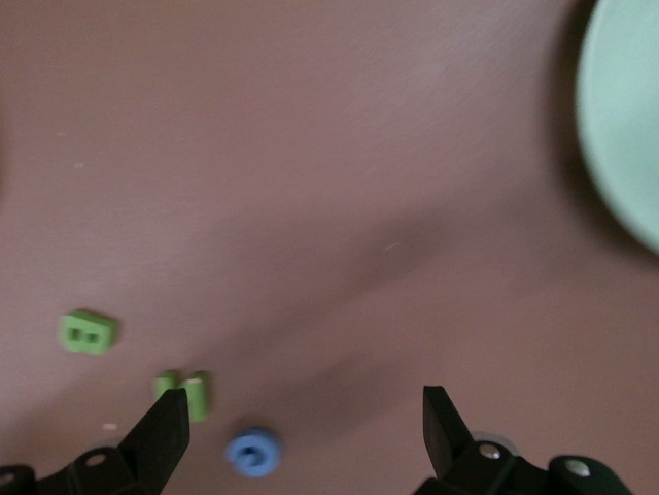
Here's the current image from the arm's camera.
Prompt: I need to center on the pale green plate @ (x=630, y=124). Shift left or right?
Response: right

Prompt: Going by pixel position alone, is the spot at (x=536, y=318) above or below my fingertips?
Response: above

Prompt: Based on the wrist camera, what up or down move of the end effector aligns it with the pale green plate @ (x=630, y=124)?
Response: 119 mm up

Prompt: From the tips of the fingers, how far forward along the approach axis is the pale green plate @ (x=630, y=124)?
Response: 52 mm

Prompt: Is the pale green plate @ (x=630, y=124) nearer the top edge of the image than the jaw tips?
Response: yes

